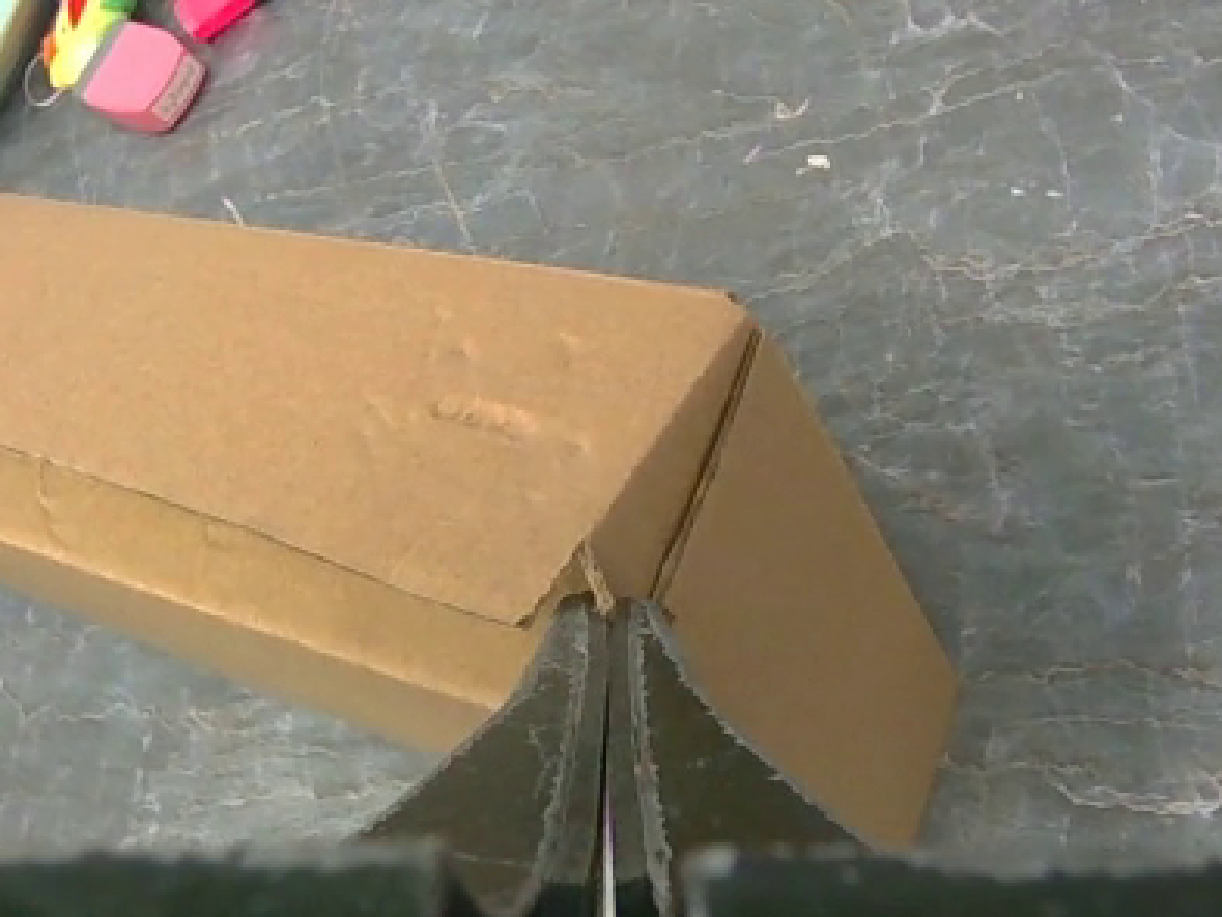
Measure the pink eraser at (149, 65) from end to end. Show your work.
Actual span ≈ 4.4 cm
Opposite edges: (117, 123), (168, 34)
Span in the image = √((168 - 117)² + (123 - 34)²) = 103 px
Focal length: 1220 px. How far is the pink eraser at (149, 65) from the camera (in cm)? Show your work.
Depth = focal length · actual span / span in the image = 1220 · 4.4 / 103 = 52.1 cm
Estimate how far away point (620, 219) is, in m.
0.409
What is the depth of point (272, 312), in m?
0.186
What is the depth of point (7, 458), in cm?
20.8
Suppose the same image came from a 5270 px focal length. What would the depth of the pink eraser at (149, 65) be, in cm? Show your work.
Depth = focal length · actual span / span in the image = 5270 · 4.4 / 103 = 225.1 cm
